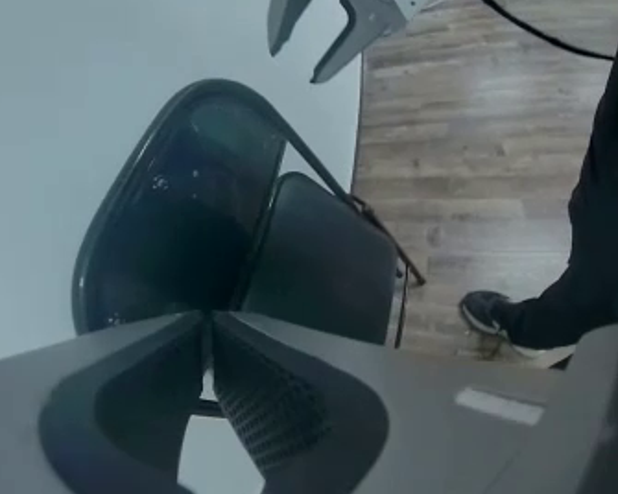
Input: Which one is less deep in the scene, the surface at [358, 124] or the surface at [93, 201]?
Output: the surface at [93, 201]
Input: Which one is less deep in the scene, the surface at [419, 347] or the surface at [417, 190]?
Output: the surface at [419, 347]
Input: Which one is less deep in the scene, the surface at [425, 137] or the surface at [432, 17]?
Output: the surface at [425, 137]
